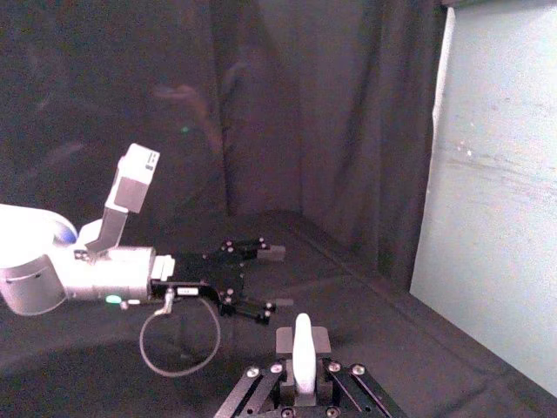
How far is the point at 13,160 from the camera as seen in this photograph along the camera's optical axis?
0.66 metres

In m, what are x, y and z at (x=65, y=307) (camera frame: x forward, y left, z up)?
(0.493, 0.308, -0.142)

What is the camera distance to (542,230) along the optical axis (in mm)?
635

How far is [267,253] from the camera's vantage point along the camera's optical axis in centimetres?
42.2

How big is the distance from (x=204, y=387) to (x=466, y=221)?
2.197ft

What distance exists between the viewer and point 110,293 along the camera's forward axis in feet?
1.13

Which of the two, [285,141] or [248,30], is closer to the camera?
[248,30]

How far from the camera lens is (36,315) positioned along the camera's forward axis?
47.5 cm

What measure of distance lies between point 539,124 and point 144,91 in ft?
2.47

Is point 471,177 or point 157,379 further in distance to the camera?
point 471,177

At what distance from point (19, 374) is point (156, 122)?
49.9 cm

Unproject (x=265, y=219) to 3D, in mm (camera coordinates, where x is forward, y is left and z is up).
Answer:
(839, 29, -23)

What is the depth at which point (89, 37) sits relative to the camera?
2.059 ft

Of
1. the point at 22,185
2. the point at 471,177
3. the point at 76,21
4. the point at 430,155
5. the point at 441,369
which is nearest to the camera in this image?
the point at 441,369

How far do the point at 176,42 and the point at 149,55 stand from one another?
59 millimetres

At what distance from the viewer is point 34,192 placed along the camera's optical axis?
694 millimetres

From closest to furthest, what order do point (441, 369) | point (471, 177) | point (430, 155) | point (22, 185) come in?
point (441, 369)
point (22, 185)
point (471, 177)
point (430, 155)

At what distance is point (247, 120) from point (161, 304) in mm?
450

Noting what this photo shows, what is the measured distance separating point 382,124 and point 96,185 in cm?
65.7

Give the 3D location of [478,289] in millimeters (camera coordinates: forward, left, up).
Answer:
(769, -453, -181)

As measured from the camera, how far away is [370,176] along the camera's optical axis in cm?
85.9

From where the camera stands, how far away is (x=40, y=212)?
0.37 m

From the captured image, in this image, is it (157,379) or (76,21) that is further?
(76,21)
